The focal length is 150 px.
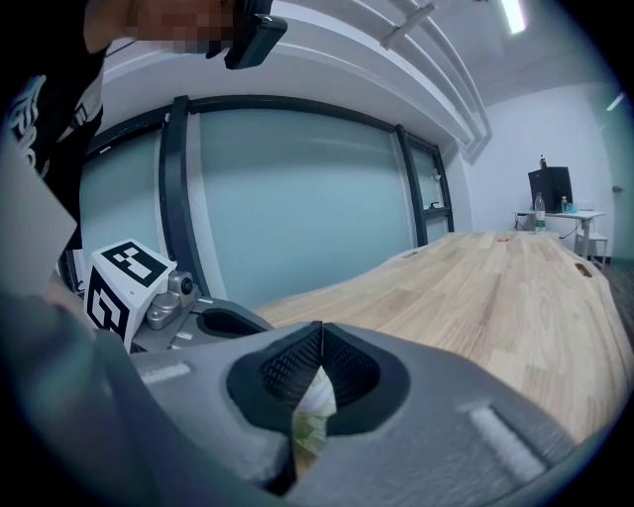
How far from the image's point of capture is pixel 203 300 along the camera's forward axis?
14.9 centimetres

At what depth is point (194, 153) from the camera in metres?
0.549

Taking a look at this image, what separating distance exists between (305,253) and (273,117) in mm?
842

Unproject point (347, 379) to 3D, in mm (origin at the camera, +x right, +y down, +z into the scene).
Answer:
(15, 75, 68)

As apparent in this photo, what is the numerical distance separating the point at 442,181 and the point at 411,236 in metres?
1.039

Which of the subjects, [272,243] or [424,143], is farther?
[424,143]

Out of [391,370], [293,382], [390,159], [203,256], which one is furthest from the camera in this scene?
[390,159]

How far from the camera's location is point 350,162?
3.081ft

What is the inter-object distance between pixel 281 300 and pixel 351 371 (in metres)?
0.412

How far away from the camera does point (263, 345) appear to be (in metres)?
0.063

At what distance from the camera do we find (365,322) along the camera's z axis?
270 mm

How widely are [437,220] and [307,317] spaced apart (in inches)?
75.88

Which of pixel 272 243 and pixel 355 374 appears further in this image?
pixel 272 243

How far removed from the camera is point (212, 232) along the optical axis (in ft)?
2.051

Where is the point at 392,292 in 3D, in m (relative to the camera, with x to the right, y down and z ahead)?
(0.188, 0.117, 0.358)

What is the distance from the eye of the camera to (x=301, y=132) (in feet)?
2.566

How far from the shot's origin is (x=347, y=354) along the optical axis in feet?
0.231
